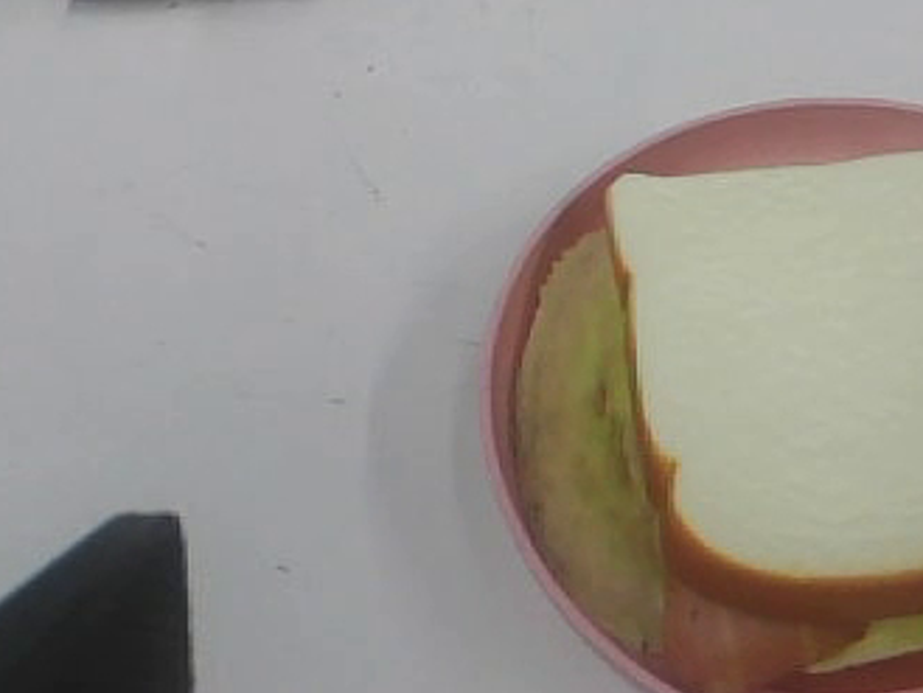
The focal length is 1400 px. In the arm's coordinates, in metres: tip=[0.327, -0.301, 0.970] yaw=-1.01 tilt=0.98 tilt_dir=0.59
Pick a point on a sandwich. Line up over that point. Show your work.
Sandwich: at (817, 368)
Going straight down, the gripper lands: below the picture
Gap right in the picture ≈ 0.054 m
Gap up in the picture ≈ 0.136 m
Picture right, in the arm's axes = (cos(yaw), sin(yaw)) = (cos(-1.01), sin(-1.01)) = (0.532, -0.847)
Picture up, in the arm's axes = (-sin(yaw), cos(yaw)) = (0.847, 0.532)
Move = gap right × picture right + gap up × picture up = 0.054 × (0.532, -0.847) + 0.136 × (0.847, 0.532) = (0.144, 0.027) m
Target = tip + move = (0.327, -0.301) + (0.144, 0.027) = (0.471, -0.274) m
Length of the move = √(0.144² + 0.027²) = 0.147 m
Lined up already (within 0.02 m)? 0.147 ≥ 0.02, so no
